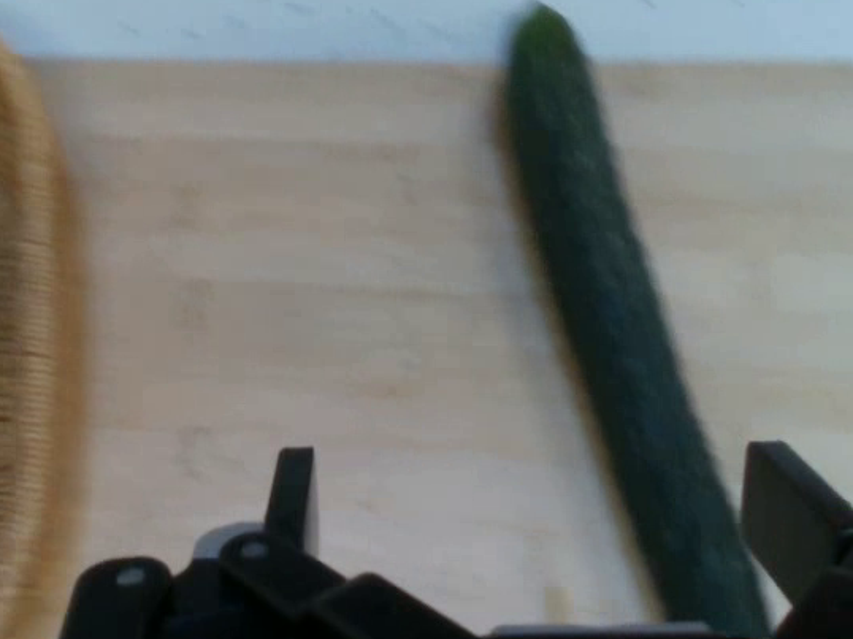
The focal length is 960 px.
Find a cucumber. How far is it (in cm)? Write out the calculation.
Position in the image: (674, 498)
Edge pixels: (571, 348), (662, 318)
Size in pixels = √((662 − 571)² + (348 − 318)²) = 96 px
Real size ≈ 3.6 cm
Distance = focal length × real size / size in pixels = 960 × 3.6 / 96 = 36.0 cm
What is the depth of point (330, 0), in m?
0.50
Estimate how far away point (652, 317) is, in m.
0.37
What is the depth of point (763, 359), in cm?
38.3
